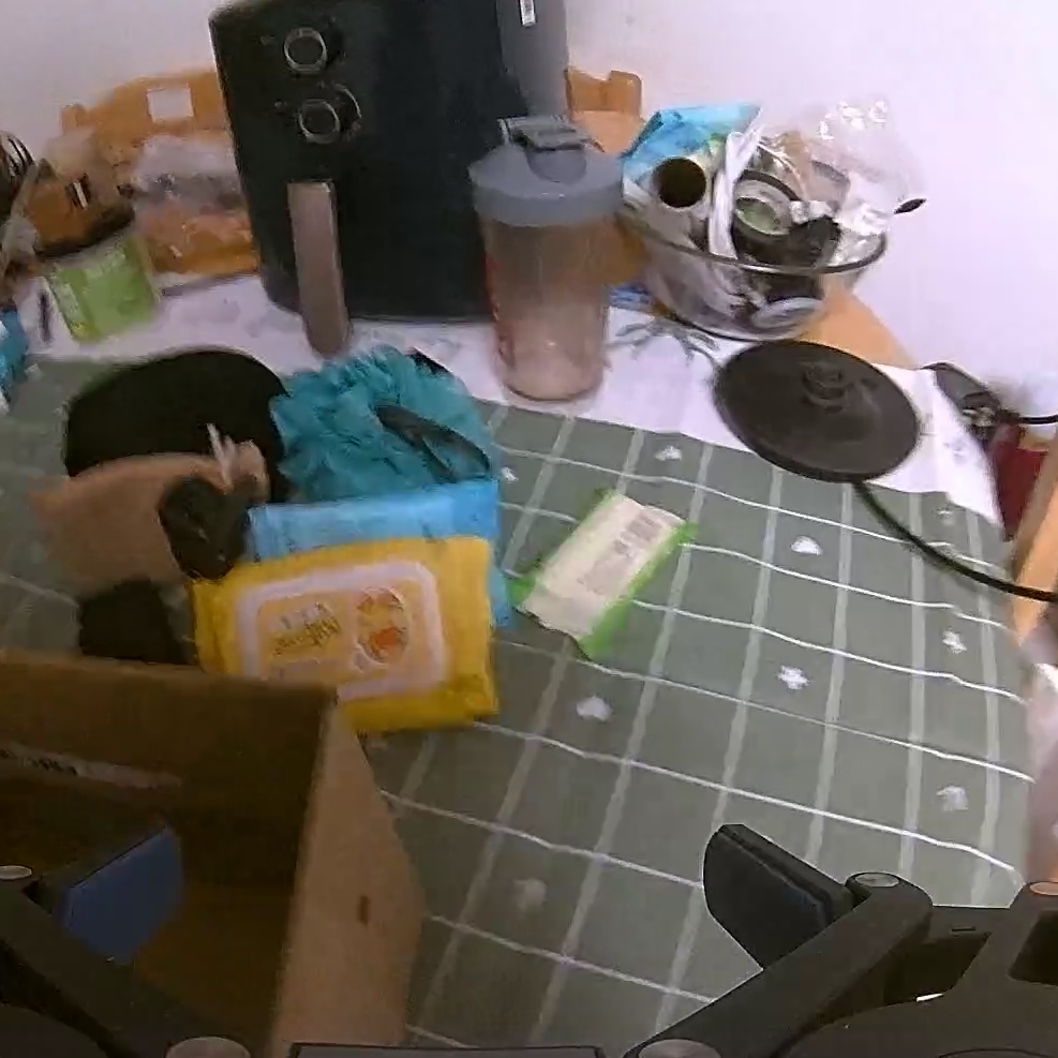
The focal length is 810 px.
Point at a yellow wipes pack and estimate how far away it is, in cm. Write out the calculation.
Pixel: (388, 624)
Edges: (198, 648), (490, 627)
Span in pixels = √((490 - 198)² + (648 - 627)²) = 293 px
Physical span ≈ 14.0 cm
Distance = focal length × physical span / span in pixels = 810 × 14.0 / 293 = 38.7 cm
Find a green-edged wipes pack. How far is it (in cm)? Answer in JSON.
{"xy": [584, 585], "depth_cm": 39.8}
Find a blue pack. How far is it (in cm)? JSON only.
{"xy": [459, 508], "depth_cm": 38.9}
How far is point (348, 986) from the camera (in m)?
0.20
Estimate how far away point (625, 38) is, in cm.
60.1
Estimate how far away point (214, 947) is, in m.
0.32
